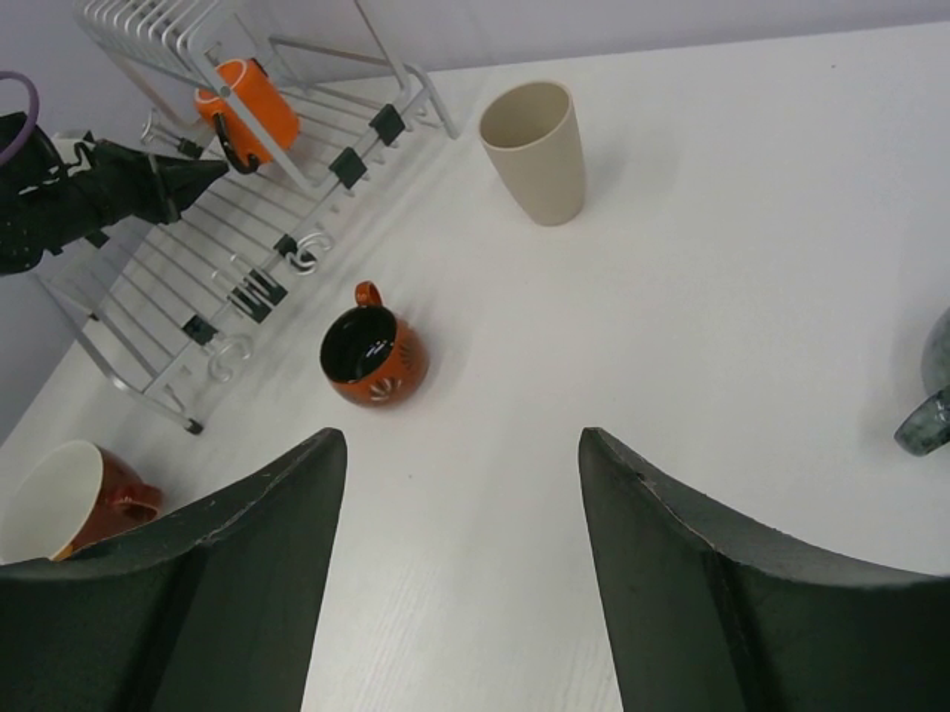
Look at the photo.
find the forward offset of the orange mug seen at x=377, y=374 from the fingertips along the gripper's axis
No need to be exact.
20 cm
